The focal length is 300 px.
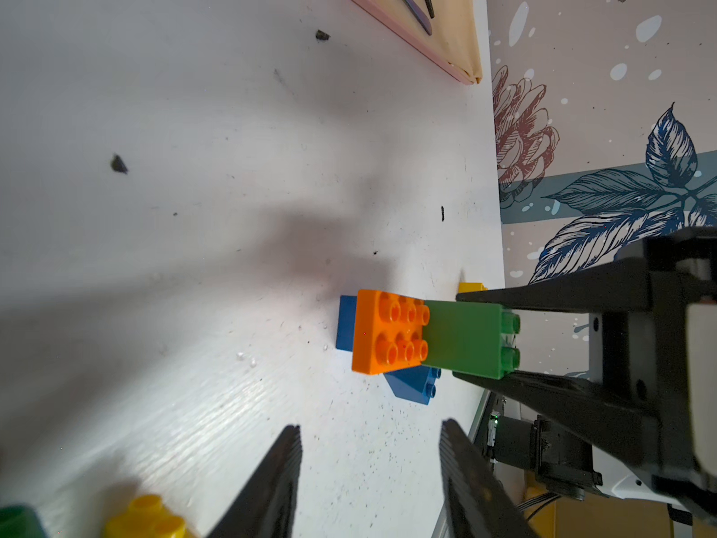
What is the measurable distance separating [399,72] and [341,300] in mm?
197

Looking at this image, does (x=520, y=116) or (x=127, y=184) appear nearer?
(x=127, y=184)

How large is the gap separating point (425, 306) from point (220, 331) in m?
0.094

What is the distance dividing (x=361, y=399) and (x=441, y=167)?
0.250m

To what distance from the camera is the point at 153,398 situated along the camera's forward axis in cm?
11.0

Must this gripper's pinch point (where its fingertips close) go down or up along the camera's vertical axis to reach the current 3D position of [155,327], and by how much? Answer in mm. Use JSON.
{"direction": "up", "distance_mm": 29}

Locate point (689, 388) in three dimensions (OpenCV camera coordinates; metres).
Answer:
(0.117, 0.040, 0.103)

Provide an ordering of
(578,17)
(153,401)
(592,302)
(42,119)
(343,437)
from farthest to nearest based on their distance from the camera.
1. (578,17)
2. (343,437)
3. (592,302)
4. (153,401)
5. (42,119)

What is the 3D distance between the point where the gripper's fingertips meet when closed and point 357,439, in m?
0.129

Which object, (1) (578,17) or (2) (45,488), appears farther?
(1) (578,17)

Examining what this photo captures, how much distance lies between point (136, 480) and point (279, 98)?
161 mm

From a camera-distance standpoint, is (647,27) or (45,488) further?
(647,27)

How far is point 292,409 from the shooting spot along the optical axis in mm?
162

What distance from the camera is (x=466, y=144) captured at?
0.422 metres

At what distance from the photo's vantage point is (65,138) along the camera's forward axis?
0.091 metres

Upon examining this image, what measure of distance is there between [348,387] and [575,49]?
690 mm

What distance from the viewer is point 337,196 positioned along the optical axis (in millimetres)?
191

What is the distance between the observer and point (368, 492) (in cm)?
22.0

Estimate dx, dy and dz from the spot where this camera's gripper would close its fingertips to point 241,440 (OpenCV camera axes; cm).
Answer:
(-5.5, 2.3, 4.2)

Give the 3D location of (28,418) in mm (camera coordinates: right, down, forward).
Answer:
(-90, 38, 87)

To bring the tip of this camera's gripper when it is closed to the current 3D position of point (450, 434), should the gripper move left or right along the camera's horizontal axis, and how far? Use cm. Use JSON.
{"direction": "right", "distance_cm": 2.3}

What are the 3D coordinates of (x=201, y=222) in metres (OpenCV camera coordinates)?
(-0.063, -0.018, 0.123)

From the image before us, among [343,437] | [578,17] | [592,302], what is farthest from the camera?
[578,17]

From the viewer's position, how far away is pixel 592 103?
0.541m

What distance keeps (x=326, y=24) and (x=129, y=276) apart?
0.568ft

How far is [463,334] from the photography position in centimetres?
14.4

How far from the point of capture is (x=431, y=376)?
23.8 centimetres
